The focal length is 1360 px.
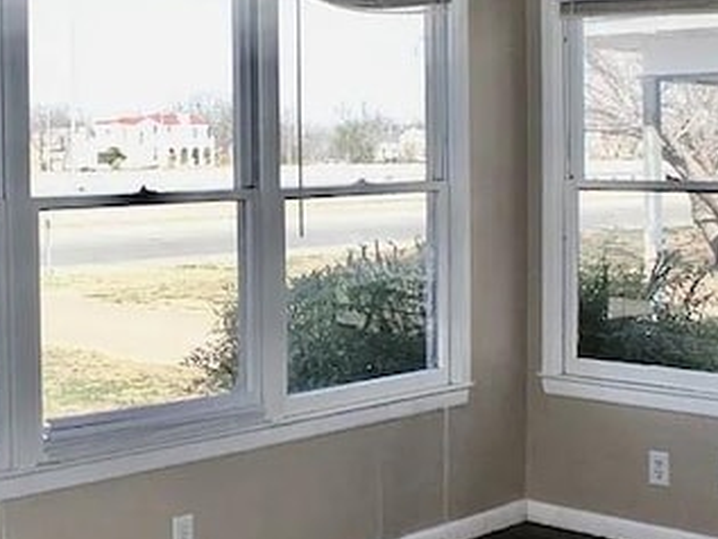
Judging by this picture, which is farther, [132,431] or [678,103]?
[678,103]

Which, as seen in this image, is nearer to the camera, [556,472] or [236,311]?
[236,311]

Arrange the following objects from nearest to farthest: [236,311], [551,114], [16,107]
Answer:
1. [16,107]
2. [236,311]
3. [551,114]

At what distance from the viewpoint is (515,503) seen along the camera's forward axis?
548cm

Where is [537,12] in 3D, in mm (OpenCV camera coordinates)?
(692, -999, 5316)

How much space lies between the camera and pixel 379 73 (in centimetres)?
484

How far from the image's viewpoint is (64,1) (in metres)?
3.82

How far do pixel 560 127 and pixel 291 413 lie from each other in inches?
64.0

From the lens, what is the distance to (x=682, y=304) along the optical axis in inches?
202

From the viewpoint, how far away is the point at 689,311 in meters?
5.12

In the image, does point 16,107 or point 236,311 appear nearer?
point 16,107

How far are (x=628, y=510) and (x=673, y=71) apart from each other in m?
1.65

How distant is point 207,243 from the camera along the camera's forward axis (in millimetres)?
4307

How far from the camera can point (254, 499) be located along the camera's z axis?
4424 millimetres

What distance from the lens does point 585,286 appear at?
5.36 m

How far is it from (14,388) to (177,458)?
617 mm

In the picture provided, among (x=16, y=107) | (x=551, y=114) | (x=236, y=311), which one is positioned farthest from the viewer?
(x=551, y=114)

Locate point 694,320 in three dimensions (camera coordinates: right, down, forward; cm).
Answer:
(121, 18, 511)

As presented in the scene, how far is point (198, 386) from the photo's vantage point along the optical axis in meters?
4.31

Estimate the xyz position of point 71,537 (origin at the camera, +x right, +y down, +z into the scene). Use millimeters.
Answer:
(-830, 776, 3904)

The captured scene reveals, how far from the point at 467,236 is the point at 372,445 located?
88 centimetres

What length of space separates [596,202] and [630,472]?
3.34 feet

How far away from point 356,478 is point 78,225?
4.79 ft
